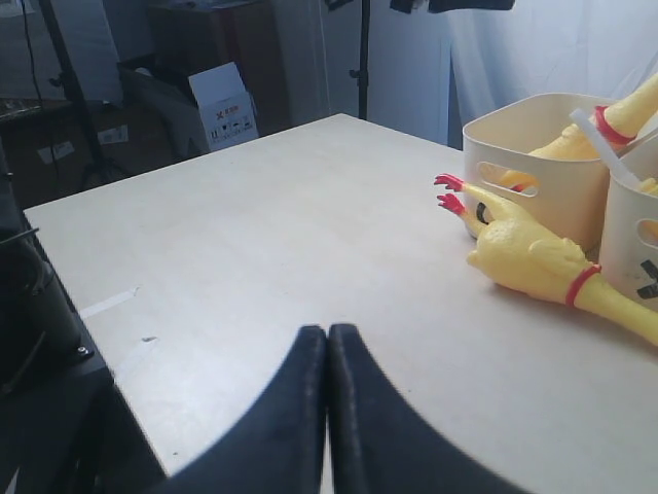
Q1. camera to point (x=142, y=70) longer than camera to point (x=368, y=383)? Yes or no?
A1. Yes

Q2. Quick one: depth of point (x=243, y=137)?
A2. 1.91 metres

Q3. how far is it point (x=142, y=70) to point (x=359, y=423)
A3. 2.25 metres

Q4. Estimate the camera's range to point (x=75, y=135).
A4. 1.85 metres

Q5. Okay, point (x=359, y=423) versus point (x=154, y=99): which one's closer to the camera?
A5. Point (x=359, y=423)

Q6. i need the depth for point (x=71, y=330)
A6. 0.52 metres

